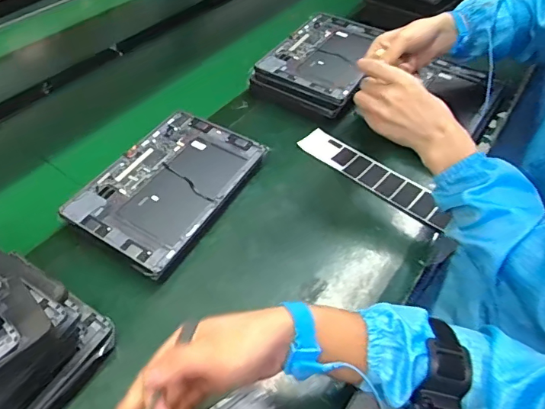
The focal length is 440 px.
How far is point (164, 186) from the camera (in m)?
0.599
